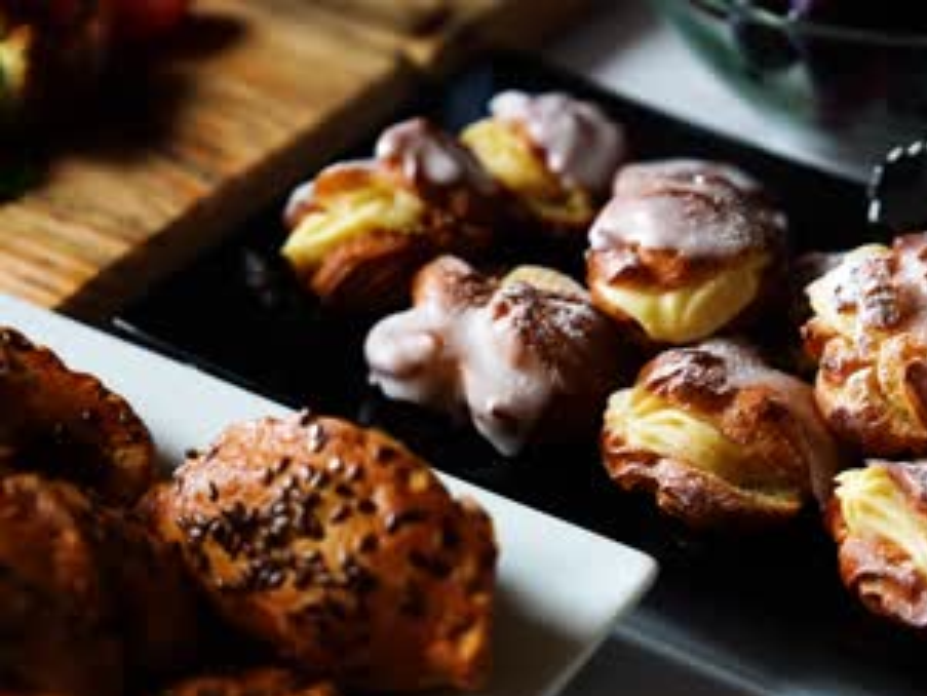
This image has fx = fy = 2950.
Before I do anything, I need to know how wide the baked pastry with poppy seed seen at x=337, y=552 is. Use cm. Tell me briefly.
Answer: About 5.6 cm across.
Of the two, the baked pastry with poppy seed seen at x=337, y=552 and the cream puff pastry seen at x=500, y=352, which one is farther back? Tell me briefly.
Answer: I'd go with the cream puff pastry.
Looking at this picture, how long is the baked pastry with poppy seed seen at x=337, y=552? Use cm. Tell me briefly.
Answer: I'd say 8.2 cm.
What does the cream puff pastry seen at x=500, y=352 measure lengthwise? Use cm. Tell me briefly.
Answer: I make the cream puff pastry seen at x=500, y=352 about 6.9 cm.
What's the camera's distance to the black serving tray? Use cm. Tell me briefly.
Answer: Its depth is about 77.1 cm.
